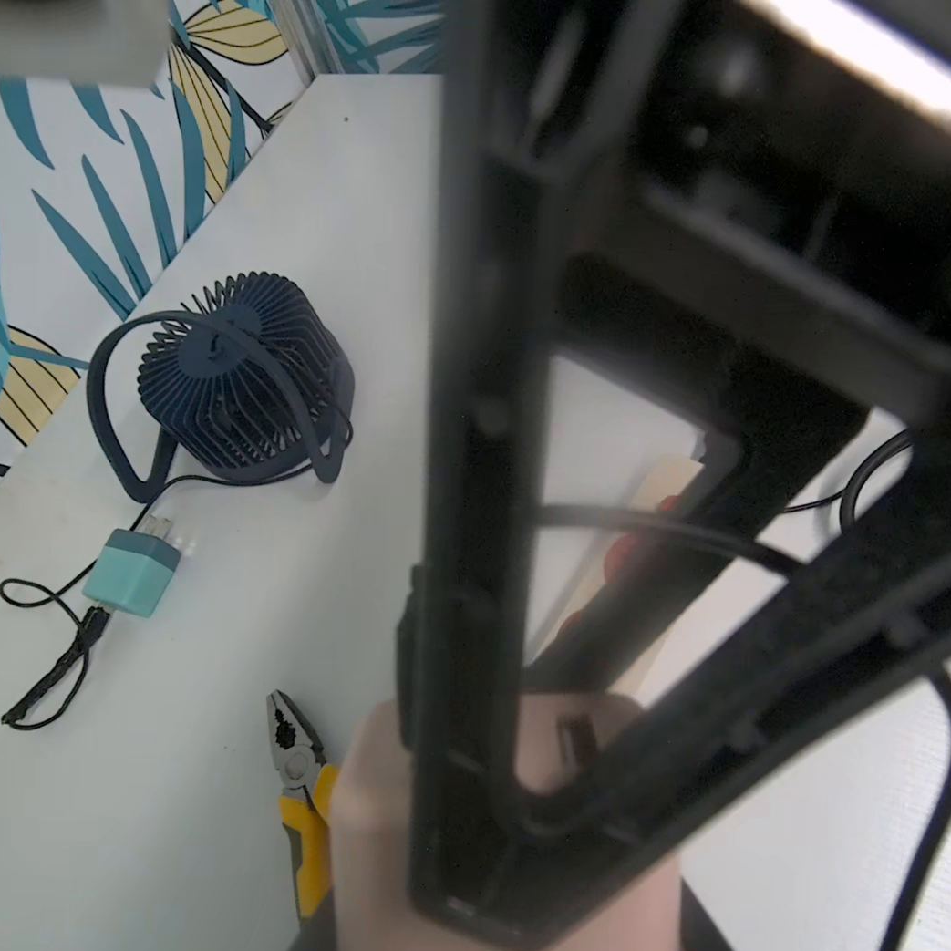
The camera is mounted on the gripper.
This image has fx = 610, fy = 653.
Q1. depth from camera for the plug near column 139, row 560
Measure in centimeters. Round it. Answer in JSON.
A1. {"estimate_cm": 39}

